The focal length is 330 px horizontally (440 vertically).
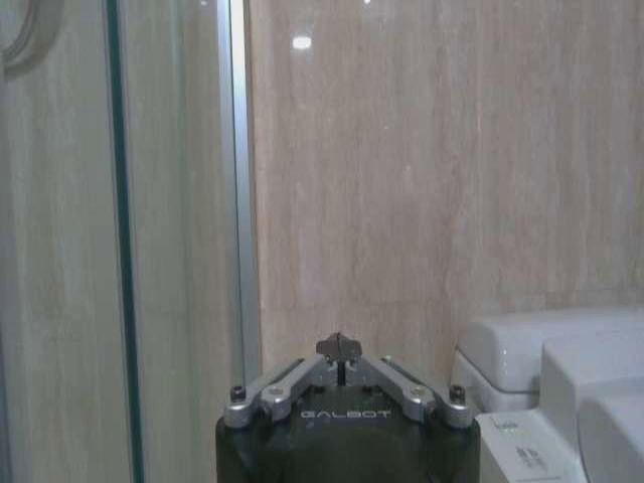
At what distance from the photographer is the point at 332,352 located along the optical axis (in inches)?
6.43

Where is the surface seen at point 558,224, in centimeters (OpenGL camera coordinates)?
(46.4, 3.5, -64.5)

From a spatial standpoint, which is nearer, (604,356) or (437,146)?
(604,356)

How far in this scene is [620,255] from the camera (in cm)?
65.6

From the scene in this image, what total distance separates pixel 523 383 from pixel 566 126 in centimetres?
41.6

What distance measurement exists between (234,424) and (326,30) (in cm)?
62.4

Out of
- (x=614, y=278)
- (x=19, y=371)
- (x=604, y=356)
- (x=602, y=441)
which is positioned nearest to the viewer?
(x=602, y=441)

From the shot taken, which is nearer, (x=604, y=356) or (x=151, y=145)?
(x=604, y=356)

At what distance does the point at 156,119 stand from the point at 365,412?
603mm

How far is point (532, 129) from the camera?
0.631 m

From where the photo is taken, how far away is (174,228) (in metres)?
0.589

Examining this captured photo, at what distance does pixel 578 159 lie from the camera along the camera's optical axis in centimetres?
64.0

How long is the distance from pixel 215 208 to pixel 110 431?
0.359m

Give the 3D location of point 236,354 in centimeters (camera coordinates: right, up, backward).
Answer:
(-16.0, -14.2, -58.0)

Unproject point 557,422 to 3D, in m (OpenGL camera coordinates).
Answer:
(0.278, -0.156, -0.389)

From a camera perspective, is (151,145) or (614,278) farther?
(614,278)

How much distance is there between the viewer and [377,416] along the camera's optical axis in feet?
0.408

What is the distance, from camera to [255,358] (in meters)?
0.597

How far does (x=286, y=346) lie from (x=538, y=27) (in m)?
0.670

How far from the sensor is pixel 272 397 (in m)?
0.125

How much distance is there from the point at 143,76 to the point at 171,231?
216mm

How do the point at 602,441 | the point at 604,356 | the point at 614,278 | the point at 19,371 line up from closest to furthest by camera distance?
the point at 602,441
the point at 604,356
the point at 19,371
the point at 614,278

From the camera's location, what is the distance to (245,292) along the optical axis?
59.1 centimetres
